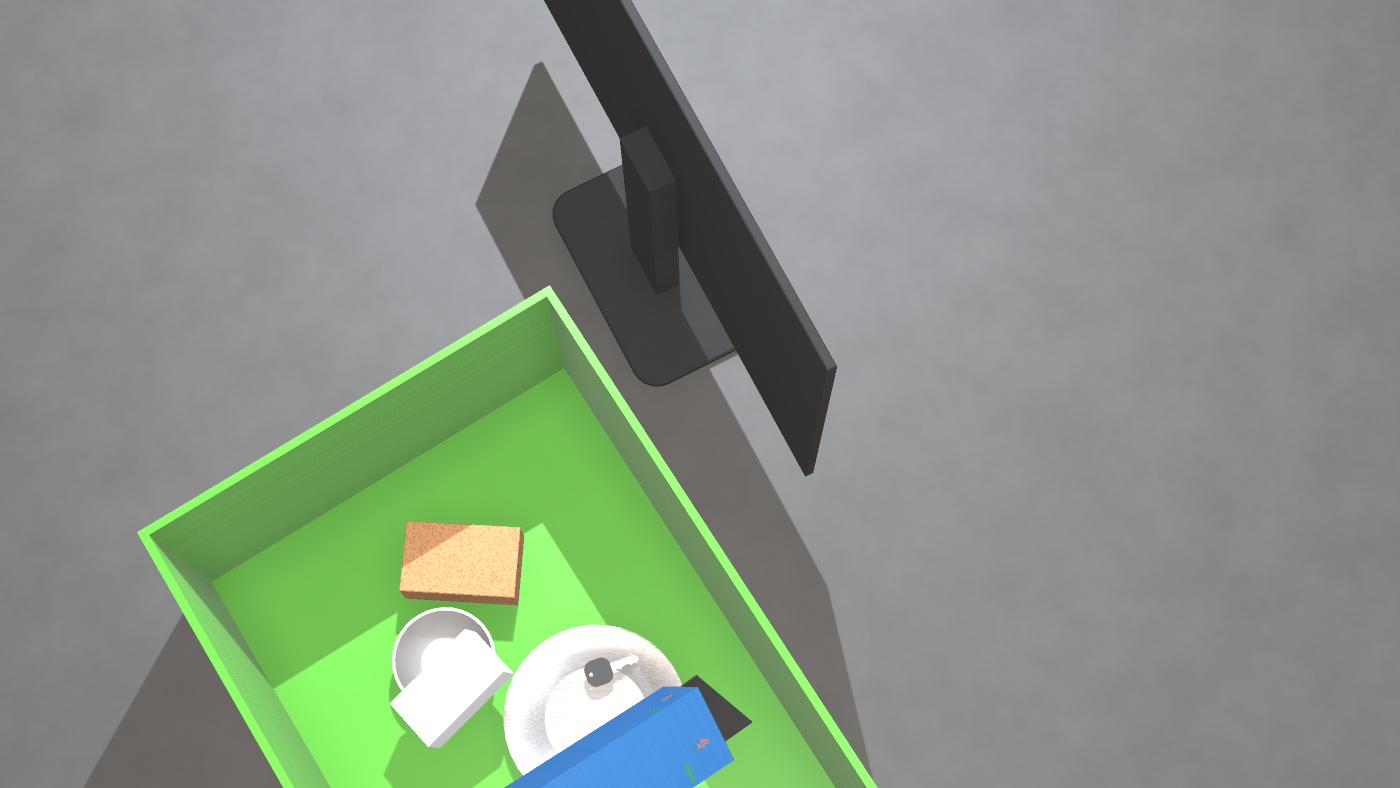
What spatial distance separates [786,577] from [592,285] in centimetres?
33.9

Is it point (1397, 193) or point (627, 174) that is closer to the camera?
point (627, 174)

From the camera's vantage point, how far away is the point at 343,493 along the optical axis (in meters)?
1.850

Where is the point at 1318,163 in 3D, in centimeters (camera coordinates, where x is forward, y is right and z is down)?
(196.7, 61.2, -22.8)

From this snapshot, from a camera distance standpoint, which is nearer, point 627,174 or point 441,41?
point 627,174

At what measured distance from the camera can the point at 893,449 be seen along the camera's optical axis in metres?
1.889

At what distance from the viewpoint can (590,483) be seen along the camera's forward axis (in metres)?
1.877

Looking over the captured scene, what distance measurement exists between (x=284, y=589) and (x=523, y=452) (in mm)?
256

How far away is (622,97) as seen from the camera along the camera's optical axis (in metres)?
1.732

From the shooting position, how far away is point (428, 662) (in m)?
1.828

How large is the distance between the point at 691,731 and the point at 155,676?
20.37 inches

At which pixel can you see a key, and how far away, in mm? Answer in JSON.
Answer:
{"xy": [605, 669], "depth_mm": 1812}

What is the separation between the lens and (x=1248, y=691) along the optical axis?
182.6 cm

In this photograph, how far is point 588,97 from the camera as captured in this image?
1987 mm

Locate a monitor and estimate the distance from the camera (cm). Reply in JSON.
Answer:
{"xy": [691, 218], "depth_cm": 169.1}

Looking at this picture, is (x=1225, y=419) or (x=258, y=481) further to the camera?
(x=1225, y=419)

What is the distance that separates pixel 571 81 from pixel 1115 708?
0.807 m

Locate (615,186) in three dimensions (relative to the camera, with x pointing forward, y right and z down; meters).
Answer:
(1.951, -0.083, -0.204)

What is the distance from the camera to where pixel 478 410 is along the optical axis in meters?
1.868
